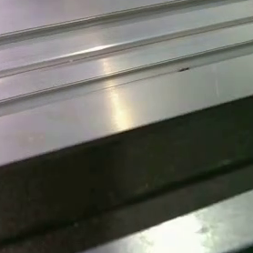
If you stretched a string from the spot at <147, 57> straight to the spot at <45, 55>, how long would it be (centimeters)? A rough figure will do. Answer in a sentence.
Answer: They're about 7 cm apart.
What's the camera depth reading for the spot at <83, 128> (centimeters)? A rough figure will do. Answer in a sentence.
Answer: The camera is 23 cm from the spot at <83, 128>.
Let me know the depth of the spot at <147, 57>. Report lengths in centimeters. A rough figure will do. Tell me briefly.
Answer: Approximately 25 cm.
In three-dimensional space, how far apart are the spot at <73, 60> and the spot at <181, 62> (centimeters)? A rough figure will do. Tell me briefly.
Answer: approx 8 cm
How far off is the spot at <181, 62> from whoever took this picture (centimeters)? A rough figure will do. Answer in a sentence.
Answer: I'd estimate 26 cm.
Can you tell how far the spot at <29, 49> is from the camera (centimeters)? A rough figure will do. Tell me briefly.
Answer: Maybe 22 cm.
